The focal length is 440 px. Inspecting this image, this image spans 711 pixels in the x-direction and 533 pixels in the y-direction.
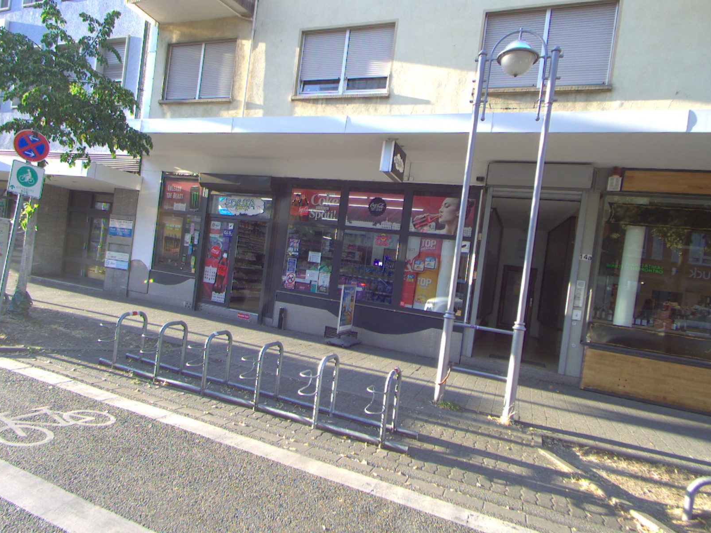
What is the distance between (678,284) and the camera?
51.0 feet

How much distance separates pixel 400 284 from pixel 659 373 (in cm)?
446

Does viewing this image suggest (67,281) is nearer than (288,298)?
No

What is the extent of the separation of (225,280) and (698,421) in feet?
30.0

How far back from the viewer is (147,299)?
1118 cm

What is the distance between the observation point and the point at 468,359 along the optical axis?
8252 millimetres

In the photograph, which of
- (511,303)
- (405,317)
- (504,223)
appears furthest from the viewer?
(511,303)

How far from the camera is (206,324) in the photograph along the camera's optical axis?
9092 millimetres

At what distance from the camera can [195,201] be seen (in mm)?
10765

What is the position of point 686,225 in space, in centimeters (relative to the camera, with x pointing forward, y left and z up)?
(716, -522, 61)

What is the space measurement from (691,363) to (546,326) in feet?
16.0

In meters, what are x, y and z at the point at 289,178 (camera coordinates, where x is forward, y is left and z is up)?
(9.84, 1.48, 1.90)

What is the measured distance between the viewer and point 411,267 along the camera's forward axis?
8788mm

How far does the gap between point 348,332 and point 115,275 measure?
6.94 metres

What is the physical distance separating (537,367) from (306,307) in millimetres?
4723

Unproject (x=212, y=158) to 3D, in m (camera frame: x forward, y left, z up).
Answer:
(10.64, 3.51, 2.53)

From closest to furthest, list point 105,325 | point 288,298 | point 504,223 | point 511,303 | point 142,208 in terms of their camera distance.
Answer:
point 105,325
point 288,298
point 142,208
point 504,223
point 511,303

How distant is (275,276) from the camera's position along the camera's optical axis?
9.86 meters

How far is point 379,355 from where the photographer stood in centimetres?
820

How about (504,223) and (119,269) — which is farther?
(504,223)

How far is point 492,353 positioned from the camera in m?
9.04

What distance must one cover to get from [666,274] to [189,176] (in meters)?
16.0

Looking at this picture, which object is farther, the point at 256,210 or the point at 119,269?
the point at 119,269
